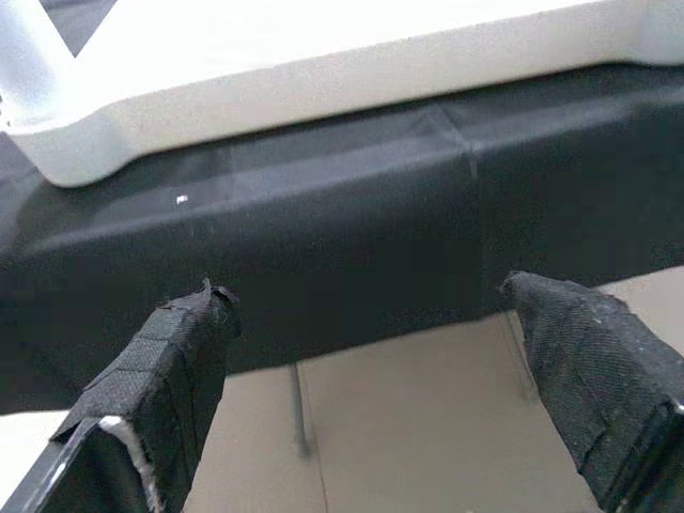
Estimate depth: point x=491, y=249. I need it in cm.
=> 22cm.
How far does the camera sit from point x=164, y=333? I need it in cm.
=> 8cm.
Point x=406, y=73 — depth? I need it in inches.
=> 8in.
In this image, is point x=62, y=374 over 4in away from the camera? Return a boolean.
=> True
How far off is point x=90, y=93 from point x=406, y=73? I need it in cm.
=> 16cm.
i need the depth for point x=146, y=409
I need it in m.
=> 0.06m.
